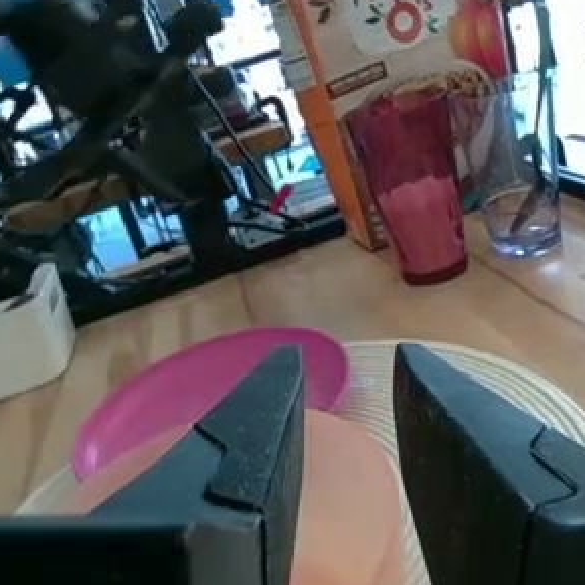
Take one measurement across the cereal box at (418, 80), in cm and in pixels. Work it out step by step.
Actual size: about 21.8 cm
Endpoints: (304, 116), (505, 54)
Size in pixels = sqrt((505 - 304)^2 + (116 - 54)^2) = 210 px
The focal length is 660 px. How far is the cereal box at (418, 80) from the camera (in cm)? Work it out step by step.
Depth = focal length * actual size / size in pixels = 660 * 21.8 / 210 = 68.5 cm
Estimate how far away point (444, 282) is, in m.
0.58
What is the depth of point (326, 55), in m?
0.63
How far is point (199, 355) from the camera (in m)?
0.53
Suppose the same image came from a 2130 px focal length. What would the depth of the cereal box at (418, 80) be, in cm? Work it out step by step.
Depth = focal length * actual size / size in pixels = 2130 * 21.8 / 210 = 221.1 cm
